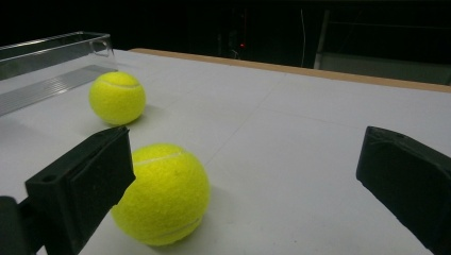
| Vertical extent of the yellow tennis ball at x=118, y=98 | 6 centimetres |
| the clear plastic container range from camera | 35 centimetres |
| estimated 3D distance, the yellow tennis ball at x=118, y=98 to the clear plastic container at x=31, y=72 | 19 centimetres |
